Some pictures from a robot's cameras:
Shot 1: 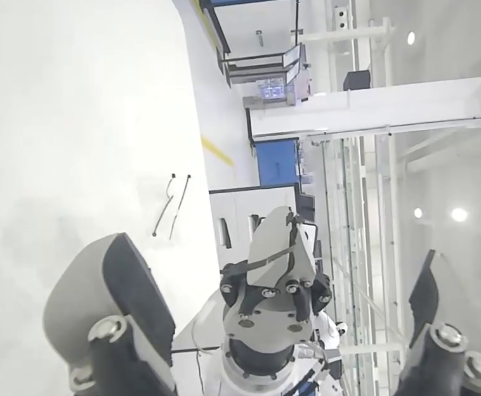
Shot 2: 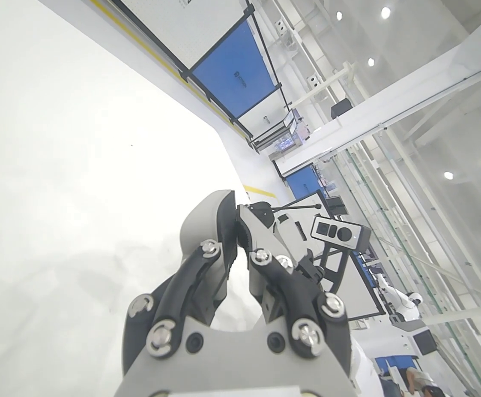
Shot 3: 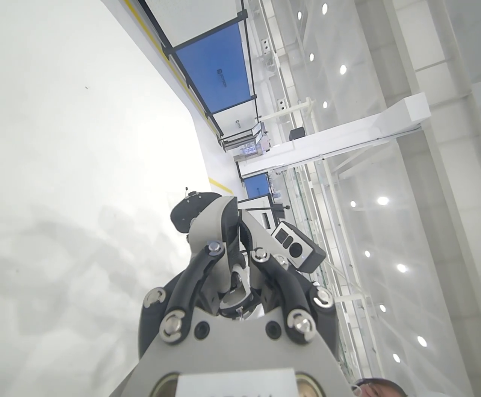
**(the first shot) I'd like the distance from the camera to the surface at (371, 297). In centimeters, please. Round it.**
around 445 centimeters

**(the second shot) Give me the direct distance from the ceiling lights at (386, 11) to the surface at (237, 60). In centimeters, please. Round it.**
around 222 centimeters

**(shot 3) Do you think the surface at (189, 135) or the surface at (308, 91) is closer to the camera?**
the surface at (189, 135)

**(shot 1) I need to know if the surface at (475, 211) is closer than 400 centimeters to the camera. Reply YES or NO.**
YES

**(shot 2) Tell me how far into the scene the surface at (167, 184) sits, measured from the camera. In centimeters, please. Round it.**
around 35 centimeters

